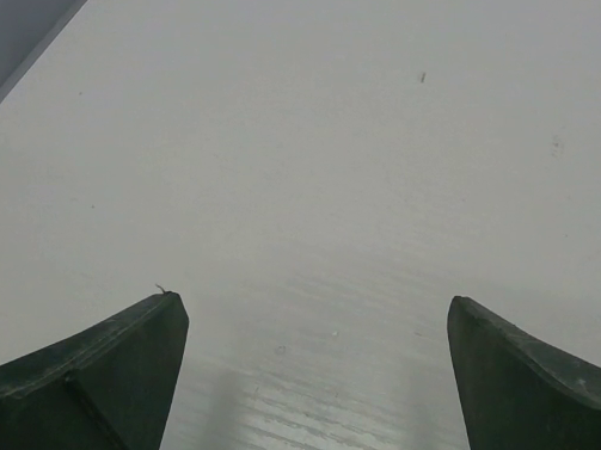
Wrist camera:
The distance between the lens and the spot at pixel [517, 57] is 0.262 m.
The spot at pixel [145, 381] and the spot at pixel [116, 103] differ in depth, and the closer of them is the spot at pixel [145, 381].
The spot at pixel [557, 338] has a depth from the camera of 0.188 m.
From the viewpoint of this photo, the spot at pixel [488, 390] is 0.105 m away.
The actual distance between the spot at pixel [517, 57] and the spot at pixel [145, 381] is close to 0.238 m.
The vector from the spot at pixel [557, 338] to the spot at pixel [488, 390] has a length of 0.101 m.
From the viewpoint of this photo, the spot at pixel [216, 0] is 0.295 m away.
